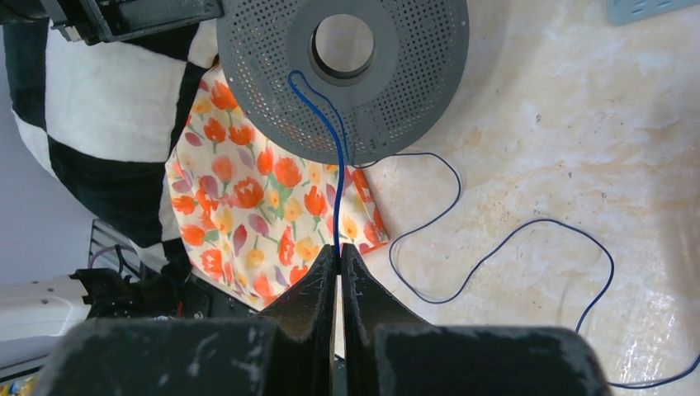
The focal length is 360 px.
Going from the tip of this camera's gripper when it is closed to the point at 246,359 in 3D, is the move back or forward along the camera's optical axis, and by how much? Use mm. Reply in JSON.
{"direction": "back", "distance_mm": 118}

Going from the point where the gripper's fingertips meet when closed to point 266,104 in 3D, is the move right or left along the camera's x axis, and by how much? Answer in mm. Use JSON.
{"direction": "left", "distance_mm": 67}

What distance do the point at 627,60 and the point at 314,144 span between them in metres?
0.262

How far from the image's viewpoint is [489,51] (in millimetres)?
335

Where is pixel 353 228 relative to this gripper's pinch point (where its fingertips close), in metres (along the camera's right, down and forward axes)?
(0.008, 0.010, 0.232)

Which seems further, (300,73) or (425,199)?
(425,199)

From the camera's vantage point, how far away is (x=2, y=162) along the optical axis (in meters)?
0.609

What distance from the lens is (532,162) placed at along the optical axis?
31.7 centimetres

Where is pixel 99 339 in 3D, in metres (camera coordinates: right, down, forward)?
(-0.022, 0.012, 0.032)

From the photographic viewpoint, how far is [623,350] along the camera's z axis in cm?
28.3

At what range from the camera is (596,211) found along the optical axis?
292 mm

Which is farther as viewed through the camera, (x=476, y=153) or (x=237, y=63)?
(x=476, y=153)

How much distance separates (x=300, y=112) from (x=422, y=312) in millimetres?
235

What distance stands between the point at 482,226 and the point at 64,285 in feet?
1.644

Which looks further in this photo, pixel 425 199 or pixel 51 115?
pixel 51 115

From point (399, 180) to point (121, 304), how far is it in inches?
16.19

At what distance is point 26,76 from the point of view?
0.437 metres

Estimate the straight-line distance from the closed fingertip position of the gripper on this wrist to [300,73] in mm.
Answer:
193

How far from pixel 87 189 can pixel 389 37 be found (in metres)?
0.452

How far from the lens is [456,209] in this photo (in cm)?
35.3

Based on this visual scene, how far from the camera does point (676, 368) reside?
266 millimetres

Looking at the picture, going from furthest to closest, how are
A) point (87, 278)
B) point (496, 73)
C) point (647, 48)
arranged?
point (87, 278) > point (496, 73) > point (647, 48)

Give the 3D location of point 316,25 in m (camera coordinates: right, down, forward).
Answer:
(-0.026, -0.136, 0.277)

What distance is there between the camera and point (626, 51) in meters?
0.281

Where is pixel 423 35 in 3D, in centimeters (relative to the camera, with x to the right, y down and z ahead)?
(5.7, -12.8, 27.7)

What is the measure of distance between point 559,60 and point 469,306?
237mm

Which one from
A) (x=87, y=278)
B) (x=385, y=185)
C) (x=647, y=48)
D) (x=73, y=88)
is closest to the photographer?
(x=647, y=48)
